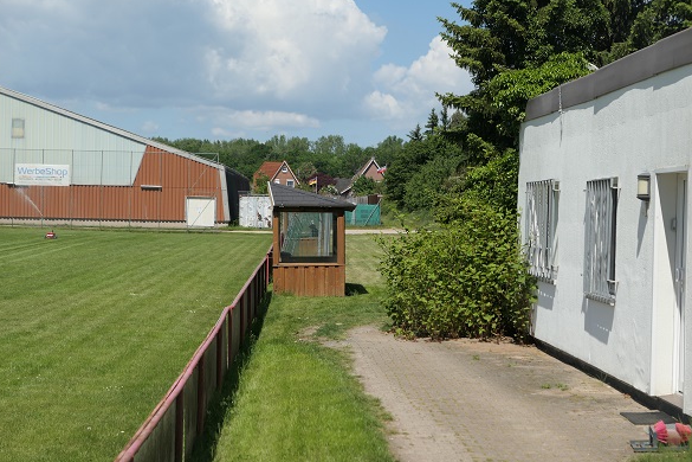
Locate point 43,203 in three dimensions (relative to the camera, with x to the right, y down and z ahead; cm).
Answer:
(-1937, -178, 5973)

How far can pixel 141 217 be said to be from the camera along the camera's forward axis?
60635 millimetres

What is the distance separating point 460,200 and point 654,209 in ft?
22.7

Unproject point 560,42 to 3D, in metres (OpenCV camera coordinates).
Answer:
(7.17, -6.32, 31.28)

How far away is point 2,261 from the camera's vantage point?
96.4ft

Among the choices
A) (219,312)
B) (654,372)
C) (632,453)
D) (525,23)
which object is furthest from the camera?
(525,23)

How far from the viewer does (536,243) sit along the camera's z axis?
13.8 meters

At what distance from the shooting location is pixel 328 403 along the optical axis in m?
9.75

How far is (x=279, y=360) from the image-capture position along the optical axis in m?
12.8

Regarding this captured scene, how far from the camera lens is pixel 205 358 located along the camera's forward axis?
887 cm

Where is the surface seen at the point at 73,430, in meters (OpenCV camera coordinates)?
(-2.75, 2.01, 9.42)

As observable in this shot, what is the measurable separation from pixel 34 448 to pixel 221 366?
2.51m

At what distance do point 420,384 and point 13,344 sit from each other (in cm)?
704

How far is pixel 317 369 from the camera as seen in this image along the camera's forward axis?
1192 centimetres

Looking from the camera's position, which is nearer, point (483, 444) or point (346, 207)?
point (483, 444)

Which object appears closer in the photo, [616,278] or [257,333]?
[616,278]

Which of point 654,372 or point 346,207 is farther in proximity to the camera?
point 346,207

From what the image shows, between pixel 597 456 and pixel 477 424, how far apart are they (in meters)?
1.44

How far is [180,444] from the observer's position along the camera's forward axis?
708 centimetres

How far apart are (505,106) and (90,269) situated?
1553 centimetres

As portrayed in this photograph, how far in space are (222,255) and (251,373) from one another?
970 inches

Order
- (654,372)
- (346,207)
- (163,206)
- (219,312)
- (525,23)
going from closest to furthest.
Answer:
1. (654,372)
2. (219,312)
3. (346,207)
4. (525,23)
5. (163,206)

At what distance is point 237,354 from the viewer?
1305 centimetres
